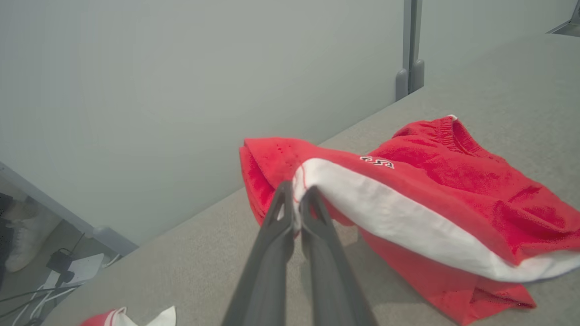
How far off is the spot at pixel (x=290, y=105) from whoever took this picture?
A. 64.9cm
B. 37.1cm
A
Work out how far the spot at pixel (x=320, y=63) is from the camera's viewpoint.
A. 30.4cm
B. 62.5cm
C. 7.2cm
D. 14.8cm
B
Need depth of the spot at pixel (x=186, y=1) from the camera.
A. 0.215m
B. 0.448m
B
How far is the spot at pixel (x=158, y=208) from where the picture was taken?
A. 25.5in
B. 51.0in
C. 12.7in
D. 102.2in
A
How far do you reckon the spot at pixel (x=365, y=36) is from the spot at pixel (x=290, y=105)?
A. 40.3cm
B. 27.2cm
B
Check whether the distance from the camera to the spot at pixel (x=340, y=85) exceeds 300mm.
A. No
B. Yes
B
